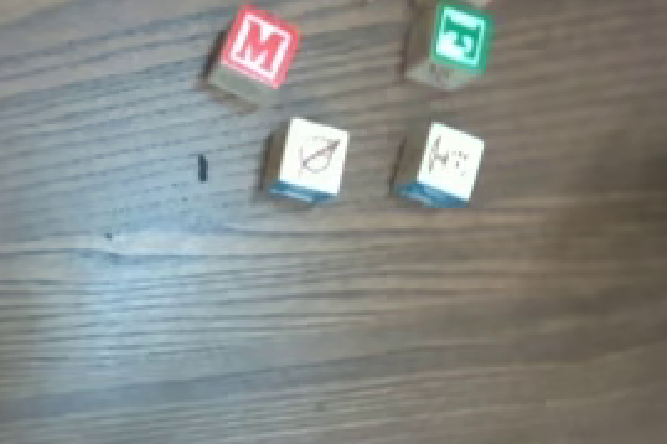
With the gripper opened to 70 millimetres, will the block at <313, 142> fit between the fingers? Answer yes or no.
Yes

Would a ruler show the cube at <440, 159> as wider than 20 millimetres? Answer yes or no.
Yes

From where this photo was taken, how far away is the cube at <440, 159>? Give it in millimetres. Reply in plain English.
Estimated at 391 millimetres.

